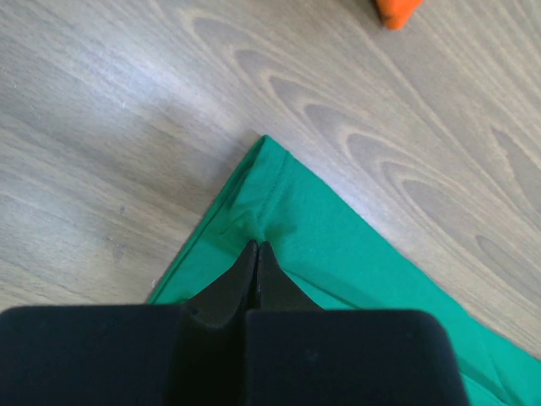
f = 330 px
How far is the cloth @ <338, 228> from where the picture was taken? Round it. 22 centimetres
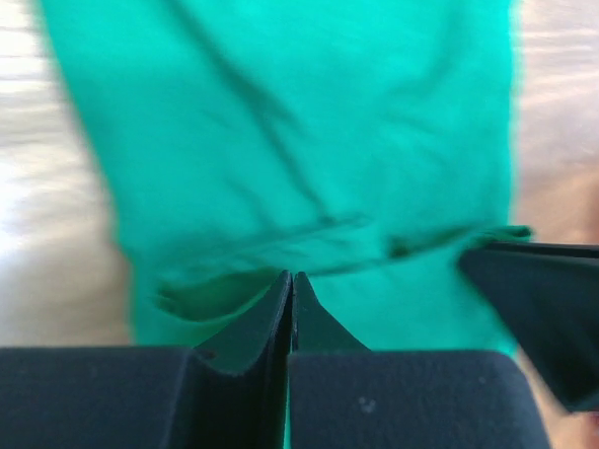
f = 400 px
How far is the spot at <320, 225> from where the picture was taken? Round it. 17 centimetres
